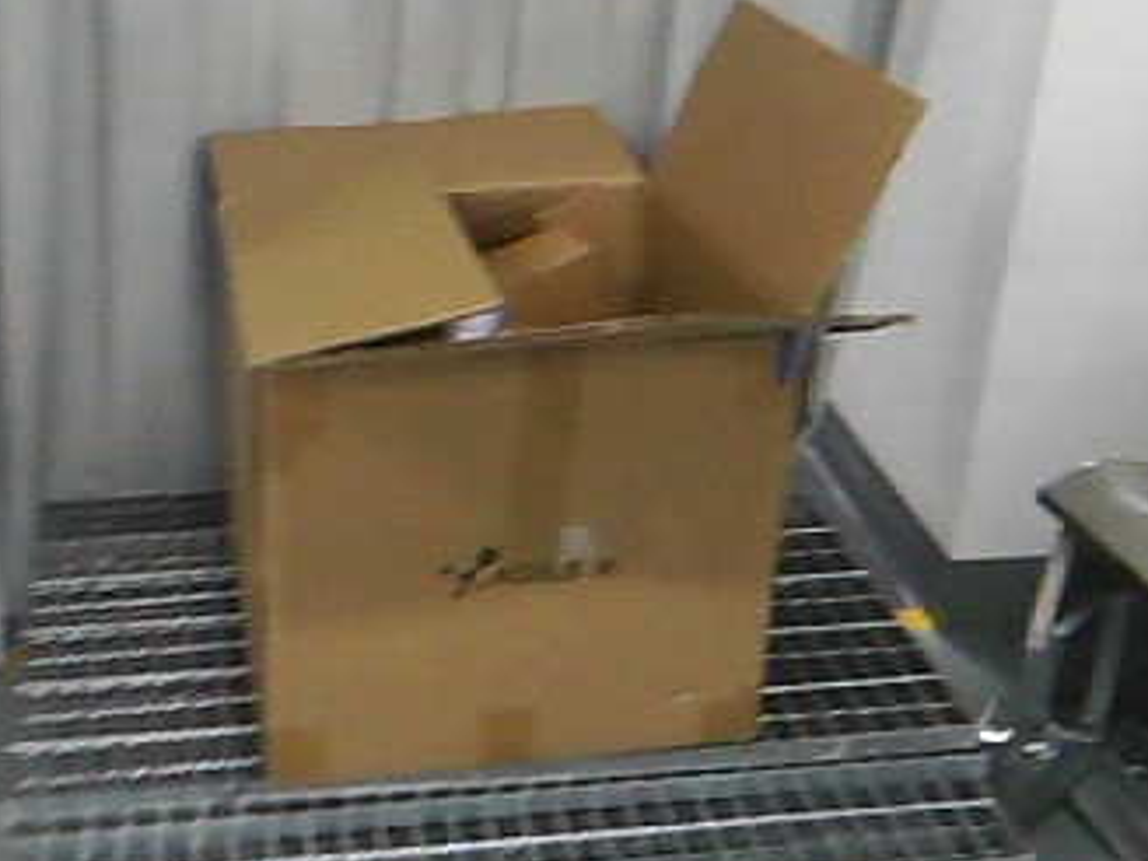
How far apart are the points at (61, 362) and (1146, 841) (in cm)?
136.6
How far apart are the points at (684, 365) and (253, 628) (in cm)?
63.2
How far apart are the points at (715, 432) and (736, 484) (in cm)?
6.2
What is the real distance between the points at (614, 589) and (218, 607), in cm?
58.4
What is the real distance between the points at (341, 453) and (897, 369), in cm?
119.0
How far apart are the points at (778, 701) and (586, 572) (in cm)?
26.3
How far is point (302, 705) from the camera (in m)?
1.661
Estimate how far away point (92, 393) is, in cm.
229.1
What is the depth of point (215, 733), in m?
1.845
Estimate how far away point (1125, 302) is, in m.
2.121
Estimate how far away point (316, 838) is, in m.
1.749
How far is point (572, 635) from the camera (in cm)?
164.1
